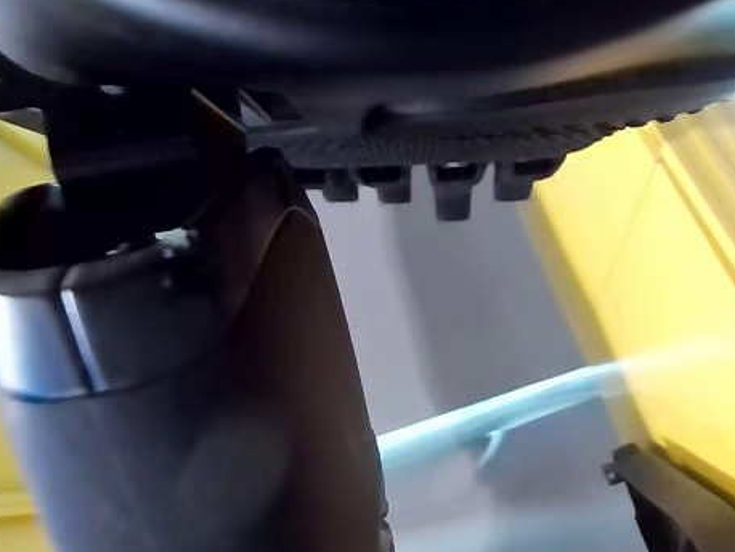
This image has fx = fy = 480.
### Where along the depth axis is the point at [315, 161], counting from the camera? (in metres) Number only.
0.083

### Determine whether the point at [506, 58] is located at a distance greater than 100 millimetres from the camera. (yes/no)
No.

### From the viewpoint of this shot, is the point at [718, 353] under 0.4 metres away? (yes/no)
Yes.

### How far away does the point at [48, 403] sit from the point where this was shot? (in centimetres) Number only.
5.7

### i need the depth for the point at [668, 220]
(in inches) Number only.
7.5

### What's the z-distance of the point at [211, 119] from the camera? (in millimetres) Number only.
63

